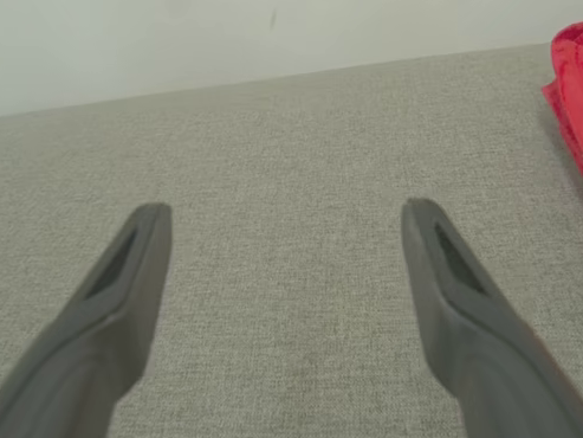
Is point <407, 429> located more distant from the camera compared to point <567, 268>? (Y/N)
N.
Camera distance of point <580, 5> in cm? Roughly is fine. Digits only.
54
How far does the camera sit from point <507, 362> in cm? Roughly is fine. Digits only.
8
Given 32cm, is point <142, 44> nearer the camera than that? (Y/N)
N.
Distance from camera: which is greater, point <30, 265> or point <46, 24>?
point <46, 24>
